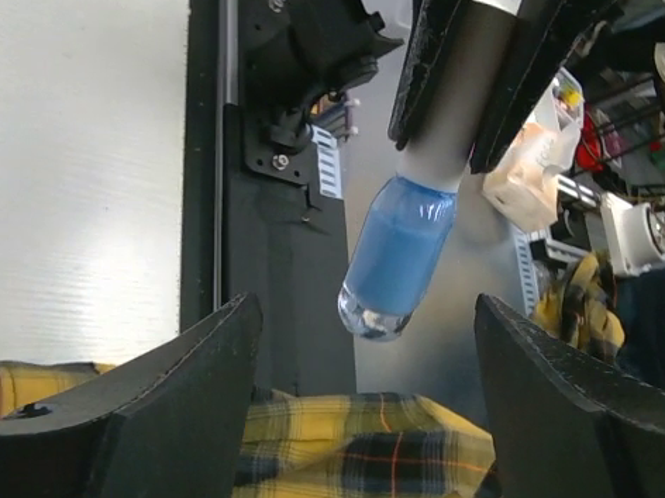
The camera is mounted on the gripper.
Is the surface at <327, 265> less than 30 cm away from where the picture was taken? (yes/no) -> No.
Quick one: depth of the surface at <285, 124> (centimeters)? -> It's about 50.3 cm away.
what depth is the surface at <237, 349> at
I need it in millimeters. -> About 131 mm from the camera.
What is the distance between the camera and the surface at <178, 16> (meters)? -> Approximately 0.471 m.
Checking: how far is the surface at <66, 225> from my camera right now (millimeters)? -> That's 367 mm.
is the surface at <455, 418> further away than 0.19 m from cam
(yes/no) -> Yes.
